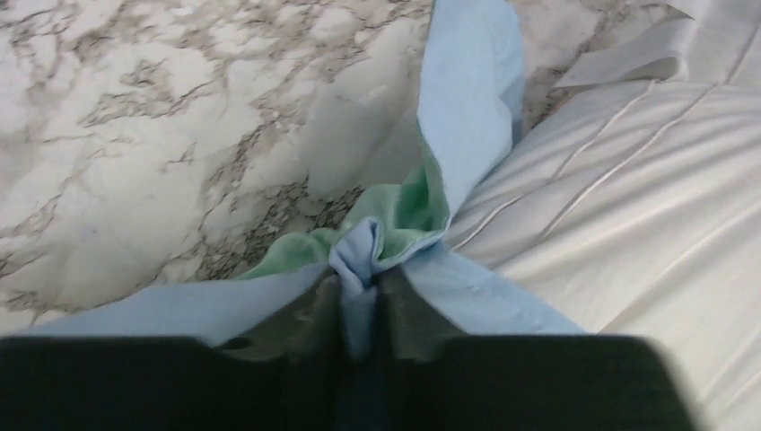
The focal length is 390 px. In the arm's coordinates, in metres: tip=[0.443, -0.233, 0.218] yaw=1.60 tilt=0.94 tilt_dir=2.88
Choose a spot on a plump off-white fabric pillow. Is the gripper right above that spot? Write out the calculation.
Plump off-white fabric pillow: at (611, 217)
Spot straight below the gripper: (287, 245)
Offset right in the image ≈ 0.115 m
Offset up in the image ≈ 0.020 m
Image right, in the arm's axes = (cos(yaw), sin(yaw)) = (cos(1.60), sin(1.60)) = (-0.029, 1.000)
Image up, in the arm's axes = (-sin(yaw), cos(yaw)) = (-1.000, -0.029)
Move = offset right × image right + offset up × image up = 0.115 × (-0.029, 1.000) + 0.020 × (-1.000, -0.029) = (-0.023, 0.114) m
New position = tip + move = (0.443, -0.233) + (-0.023, 0.114) = (0.420, -0.119) m
Length of the move = √((-0.023)² + 0.114²) = 0.116 m
Lined up (within 0.02 m)? 0.116 ≥ 0.02, so no
